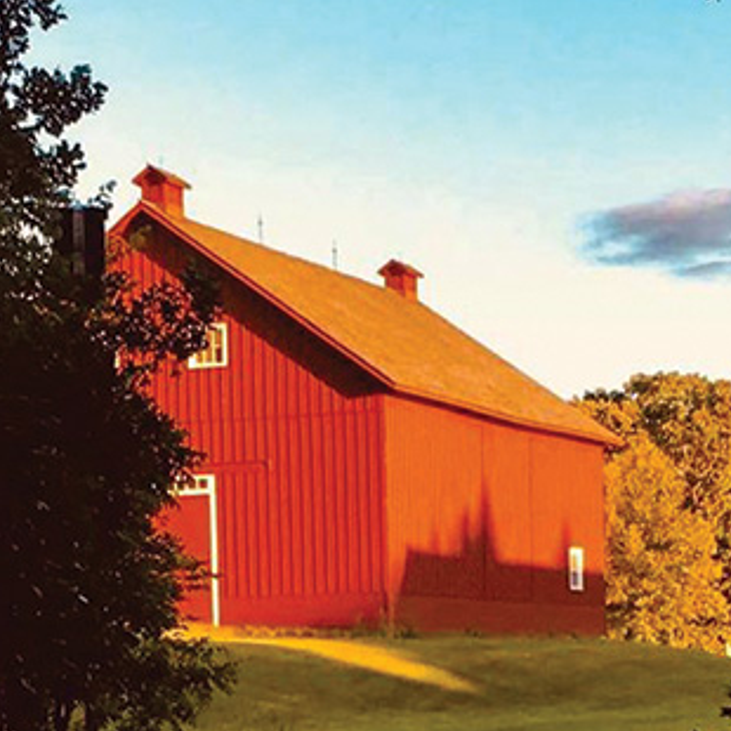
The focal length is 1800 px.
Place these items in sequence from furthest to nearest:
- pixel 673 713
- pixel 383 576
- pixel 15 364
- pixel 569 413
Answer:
1. pixel 569 413
2. pixel 383 576
3. pixel 673 713
4. pixel 15 364

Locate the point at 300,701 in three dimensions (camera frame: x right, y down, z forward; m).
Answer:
(-0.98, 5.11, 27.76)

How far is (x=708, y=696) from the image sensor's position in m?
32.1

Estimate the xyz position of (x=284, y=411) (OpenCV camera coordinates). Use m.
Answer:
(-1.80, 1.02, 40.27)

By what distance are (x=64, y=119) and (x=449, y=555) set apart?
3262 cm

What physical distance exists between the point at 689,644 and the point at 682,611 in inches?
72.5

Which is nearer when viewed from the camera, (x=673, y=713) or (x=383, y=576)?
(x=673, y=713)

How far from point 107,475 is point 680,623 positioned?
48.8 meters

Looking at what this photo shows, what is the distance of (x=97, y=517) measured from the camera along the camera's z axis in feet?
34.9

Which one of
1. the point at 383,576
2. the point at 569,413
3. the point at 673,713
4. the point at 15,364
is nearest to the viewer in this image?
the point at 15,364

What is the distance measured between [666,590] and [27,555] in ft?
160

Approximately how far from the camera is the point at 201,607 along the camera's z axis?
40.6 meters

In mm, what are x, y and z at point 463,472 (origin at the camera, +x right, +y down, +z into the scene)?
(2334, 2550, 42935)

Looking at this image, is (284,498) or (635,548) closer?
(284,498)

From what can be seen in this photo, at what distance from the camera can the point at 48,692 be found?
1099 centimetres

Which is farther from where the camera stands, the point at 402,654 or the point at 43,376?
the point at 402,654

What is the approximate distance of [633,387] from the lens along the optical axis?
6466cm

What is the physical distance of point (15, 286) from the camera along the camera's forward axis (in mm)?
9627

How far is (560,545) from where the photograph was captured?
4772cm

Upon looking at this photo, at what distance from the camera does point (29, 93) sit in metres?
9.84

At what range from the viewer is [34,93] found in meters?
9.85

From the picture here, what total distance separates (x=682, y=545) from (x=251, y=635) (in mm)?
23005

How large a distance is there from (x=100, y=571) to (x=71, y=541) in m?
0.56
